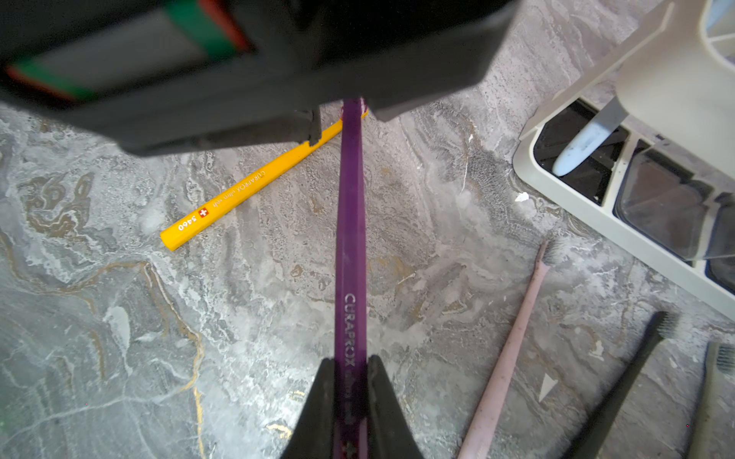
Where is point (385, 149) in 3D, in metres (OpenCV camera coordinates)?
(0.027, -0.059, 0.211)

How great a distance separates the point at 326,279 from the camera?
18.7 centimetres

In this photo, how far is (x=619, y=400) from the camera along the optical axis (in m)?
0.18

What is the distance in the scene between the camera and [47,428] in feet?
0.51

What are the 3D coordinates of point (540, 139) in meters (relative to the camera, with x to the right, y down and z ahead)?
(0.149, -0.065, 0.202)

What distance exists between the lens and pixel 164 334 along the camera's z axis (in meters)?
0.17

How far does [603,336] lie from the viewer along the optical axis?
193 mm

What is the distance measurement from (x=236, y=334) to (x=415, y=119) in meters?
0.21

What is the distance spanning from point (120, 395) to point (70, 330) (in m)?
0.05

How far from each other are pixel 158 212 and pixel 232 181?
0.183 ft

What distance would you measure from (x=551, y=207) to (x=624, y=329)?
3.90 inches

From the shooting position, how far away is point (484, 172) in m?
0.21

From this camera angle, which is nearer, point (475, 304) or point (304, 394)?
point (304, 394)

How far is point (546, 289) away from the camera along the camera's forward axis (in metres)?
0.20

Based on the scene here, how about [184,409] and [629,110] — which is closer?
[629,110]

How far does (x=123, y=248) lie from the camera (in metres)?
0.18

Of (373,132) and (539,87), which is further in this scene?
(539,87)
